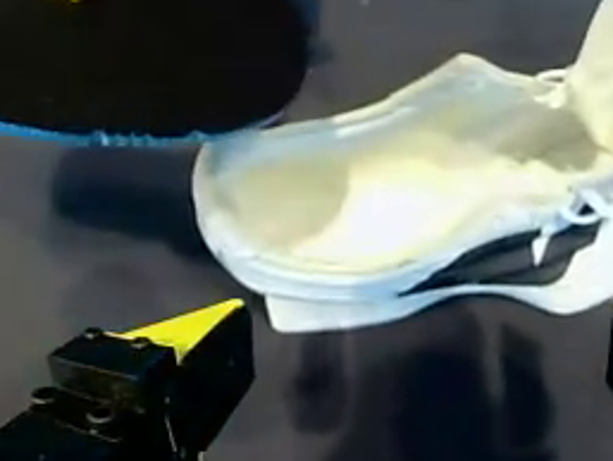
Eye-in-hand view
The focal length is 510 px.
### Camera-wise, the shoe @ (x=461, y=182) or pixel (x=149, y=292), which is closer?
shoe @ (x=461, y=182)

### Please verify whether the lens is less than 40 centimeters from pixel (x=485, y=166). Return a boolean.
True

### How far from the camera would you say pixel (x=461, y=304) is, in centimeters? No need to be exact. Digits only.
26

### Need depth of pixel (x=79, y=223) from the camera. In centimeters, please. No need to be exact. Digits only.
33

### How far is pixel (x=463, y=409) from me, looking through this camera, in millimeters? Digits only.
248

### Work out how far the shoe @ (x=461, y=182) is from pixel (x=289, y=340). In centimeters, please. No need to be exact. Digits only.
13

